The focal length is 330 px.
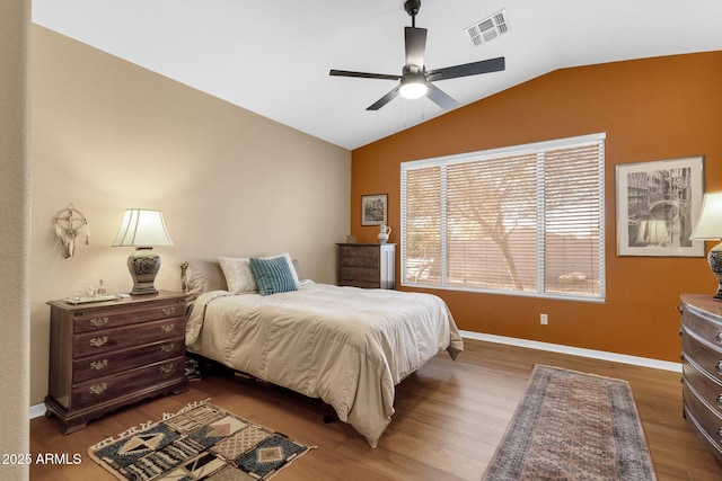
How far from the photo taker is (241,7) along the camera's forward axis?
2424mm

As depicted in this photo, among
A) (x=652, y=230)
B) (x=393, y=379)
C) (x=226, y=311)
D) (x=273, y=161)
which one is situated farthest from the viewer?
(x=273, y=161)

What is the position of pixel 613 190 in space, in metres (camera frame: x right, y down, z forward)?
(2.66, -0.52, 3.49)

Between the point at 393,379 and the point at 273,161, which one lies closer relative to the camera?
the point at 393,379

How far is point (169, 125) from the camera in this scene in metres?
3.17

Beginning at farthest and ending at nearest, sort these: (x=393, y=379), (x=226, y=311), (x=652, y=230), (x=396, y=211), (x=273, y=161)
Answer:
(x=396, y=211)
(x=273, y=161)
(x=652, y=230)
(x=226, y=311)
(x=393, y=379)

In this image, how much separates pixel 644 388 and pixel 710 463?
3.46 feet

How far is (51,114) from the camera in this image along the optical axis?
2.43m

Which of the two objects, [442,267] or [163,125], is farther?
[442,267]

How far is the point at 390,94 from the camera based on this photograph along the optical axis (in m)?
2.81

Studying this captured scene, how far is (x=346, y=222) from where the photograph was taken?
5.48 m

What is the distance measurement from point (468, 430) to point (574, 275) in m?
2.45

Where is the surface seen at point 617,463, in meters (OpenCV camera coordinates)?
(1.45, 1.26, 1.87)

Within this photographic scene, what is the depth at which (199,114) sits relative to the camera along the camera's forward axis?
134 inches

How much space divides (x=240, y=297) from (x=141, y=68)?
2221mm

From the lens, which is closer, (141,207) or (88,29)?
(88,29)

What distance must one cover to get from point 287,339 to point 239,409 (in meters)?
0.63

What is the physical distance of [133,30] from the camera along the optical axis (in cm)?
253

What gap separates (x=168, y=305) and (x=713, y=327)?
11.6 ft

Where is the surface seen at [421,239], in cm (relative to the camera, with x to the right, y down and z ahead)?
(89, -2, 487)

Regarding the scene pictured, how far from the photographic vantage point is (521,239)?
4.06 meters

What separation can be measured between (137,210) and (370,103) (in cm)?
281

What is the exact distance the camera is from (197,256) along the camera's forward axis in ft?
11.2
